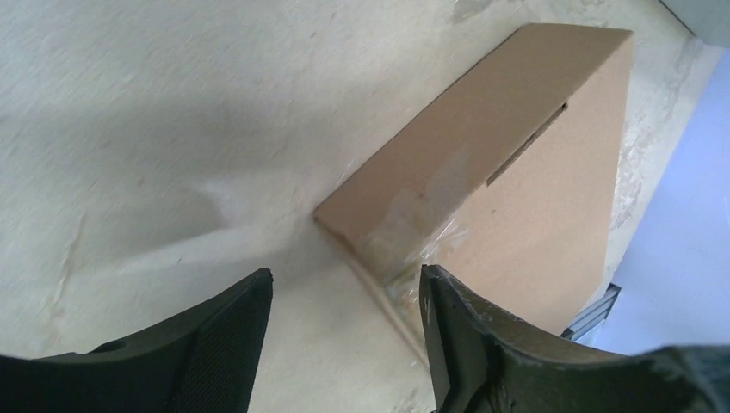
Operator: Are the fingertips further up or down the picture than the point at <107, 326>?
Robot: The fingertips are further up in the picture.
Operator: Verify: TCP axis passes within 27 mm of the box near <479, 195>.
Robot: No.
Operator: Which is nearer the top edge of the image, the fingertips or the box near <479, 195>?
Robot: The box near <479, 195> is closer to the top edge than the fingertips.
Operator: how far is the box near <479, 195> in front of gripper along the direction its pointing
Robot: The box near <479, 195> is 0.032 m ahead.
